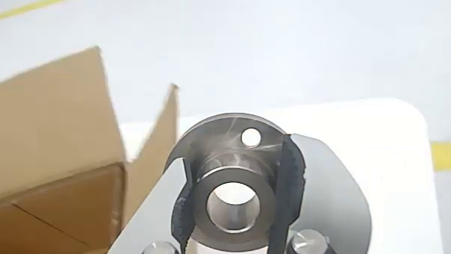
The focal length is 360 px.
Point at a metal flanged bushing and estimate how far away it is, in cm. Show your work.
Position in the image: (233, 152)
Edges: (213, 248), (229, 114)
Size in the image = sqrt((229 - 213)**2 + (248 - 114)**2) = 135 px
True size ~ 5.1 cm
Depth = focal length * true size / size in the image = 360 * 5.1 / 135 = 13.6 cm
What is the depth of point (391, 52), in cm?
135.7
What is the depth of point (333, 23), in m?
1.540
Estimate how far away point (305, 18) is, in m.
1.615
